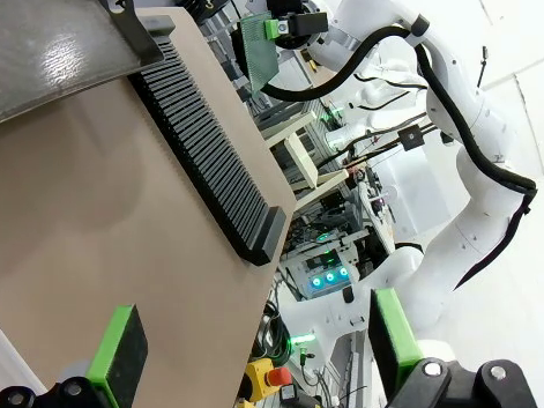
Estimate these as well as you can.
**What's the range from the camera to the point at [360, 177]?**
2.69 meters

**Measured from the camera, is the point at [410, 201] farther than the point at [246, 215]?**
yes

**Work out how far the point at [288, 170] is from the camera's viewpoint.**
2.61 meters

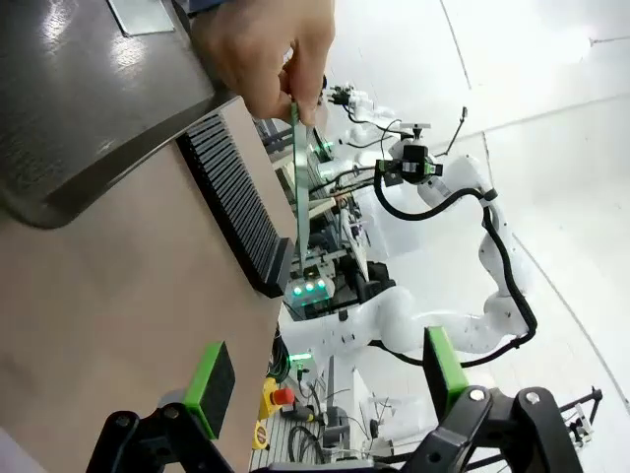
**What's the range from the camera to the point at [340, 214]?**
2.60 meters

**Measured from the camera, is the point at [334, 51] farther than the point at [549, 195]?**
no

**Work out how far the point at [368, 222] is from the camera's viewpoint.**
2.62 meters

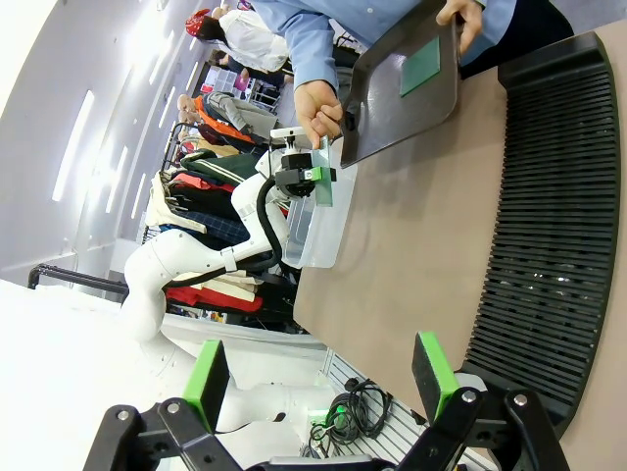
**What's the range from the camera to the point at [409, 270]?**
0.63 meters

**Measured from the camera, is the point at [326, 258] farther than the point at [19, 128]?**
no

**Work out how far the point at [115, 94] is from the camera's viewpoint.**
3.76 meters

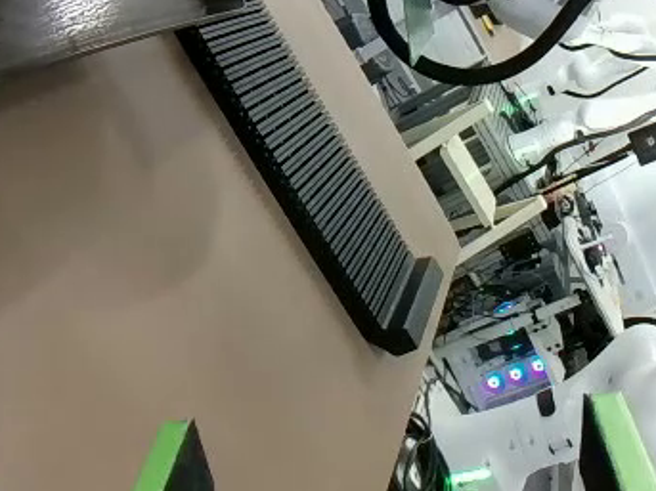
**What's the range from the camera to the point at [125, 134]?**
0.53 meters

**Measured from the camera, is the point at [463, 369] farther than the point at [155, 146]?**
yes

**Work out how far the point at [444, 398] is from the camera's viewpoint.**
1.09 meters

